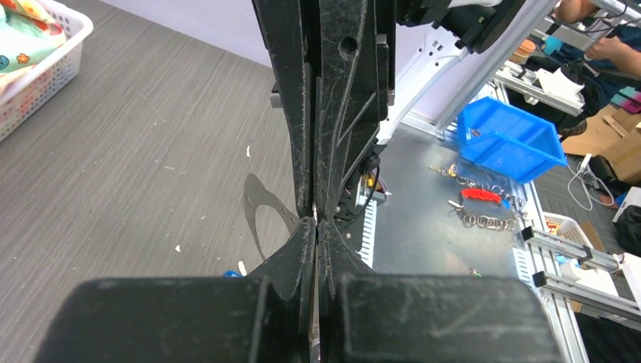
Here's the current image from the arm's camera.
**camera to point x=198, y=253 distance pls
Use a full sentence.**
From where the picture was taken, point x=198, y=253 is about 51 cm away.

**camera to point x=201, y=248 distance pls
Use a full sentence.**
From where the picture was taken, point x=201, y=248 is about 51 cm away.

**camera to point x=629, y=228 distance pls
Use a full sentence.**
From where the picture was taken, point x=629, y=228 is about 226 cm away.

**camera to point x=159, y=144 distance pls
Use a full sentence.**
From where the picture was taken, point x=159, y=144 is about 59 cm away.

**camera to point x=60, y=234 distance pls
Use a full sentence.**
From where the picture was taken, point x=60, y=234 is about 46 cm away.

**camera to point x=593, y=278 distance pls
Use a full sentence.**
From where the picture was taken, point x=593, y=278 is about 76 cm away.

